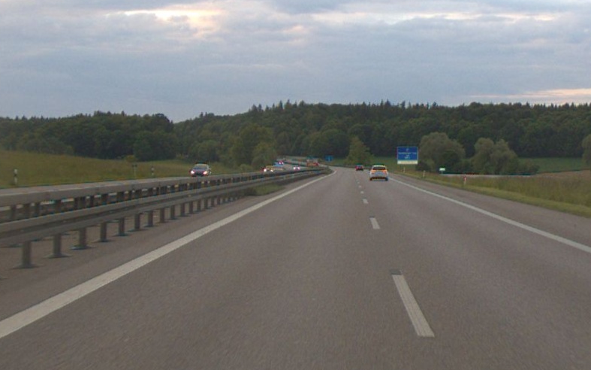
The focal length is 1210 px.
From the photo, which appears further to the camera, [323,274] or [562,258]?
[562,258]

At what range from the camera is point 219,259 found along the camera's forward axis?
1885 centimetres

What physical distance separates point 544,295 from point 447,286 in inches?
55.5

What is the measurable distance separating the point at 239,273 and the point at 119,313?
4.35 metres

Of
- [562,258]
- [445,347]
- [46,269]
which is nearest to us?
[445,347]

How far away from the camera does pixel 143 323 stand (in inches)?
453

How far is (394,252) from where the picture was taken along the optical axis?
20705 millimetres

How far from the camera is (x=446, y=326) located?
37.4 ft

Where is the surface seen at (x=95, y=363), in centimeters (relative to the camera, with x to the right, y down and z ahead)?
(-148, 127, 925)

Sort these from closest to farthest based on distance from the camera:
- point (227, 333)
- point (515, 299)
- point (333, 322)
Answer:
point (227, 333) → point (333, 322) → point (515, 299)

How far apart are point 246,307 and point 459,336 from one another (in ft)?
9.44

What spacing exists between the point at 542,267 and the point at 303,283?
14.1 ft

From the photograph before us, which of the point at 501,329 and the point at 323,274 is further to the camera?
the point at 323,274

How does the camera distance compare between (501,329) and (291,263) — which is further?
(291,263)

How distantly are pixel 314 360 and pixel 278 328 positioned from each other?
1821mm

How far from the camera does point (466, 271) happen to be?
17.0 m

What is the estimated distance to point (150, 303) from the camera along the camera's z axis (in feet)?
43.1

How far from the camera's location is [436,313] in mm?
12321

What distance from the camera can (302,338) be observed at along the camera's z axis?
1062 cm

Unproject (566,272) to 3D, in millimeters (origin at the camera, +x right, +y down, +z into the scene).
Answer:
(3884, 1196, 17151)

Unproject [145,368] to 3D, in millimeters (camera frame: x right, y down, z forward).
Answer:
(-1088, 1276, 9017)

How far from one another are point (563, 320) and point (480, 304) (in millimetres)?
1725

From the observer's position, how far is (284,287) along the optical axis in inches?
579
